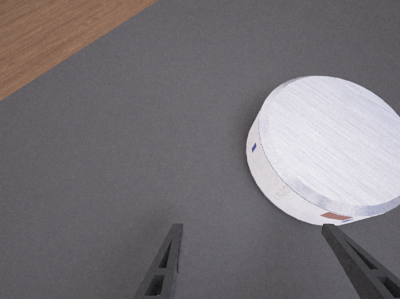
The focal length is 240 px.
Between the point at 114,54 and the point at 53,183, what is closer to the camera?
the point at 53,183

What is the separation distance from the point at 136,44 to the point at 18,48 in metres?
1.495

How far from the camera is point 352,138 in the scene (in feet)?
0.412

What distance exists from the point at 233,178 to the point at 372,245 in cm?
8.5

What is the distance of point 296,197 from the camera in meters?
0.117

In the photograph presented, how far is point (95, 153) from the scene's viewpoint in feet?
0.486

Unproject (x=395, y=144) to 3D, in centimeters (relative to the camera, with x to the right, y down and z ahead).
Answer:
(10.1, -0.3, 12.6)

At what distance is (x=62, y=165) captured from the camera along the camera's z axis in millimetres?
143

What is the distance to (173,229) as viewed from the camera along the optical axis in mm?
101

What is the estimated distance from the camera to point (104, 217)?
132mm

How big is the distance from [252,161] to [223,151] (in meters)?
0.022

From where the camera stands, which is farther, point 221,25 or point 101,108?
point 221,25

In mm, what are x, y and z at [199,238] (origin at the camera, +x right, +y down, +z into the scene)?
(0, 48, 131)

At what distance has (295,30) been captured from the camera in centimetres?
21.5

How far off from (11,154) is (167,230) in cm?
10.3

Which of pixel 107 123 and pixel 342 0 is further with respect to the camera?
pixel 342 0

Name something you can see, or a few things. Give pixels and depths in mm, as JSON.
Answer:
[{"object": "can", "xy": [326, 151], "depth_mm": 121}]

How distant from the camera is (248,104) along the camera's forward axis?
174 mm
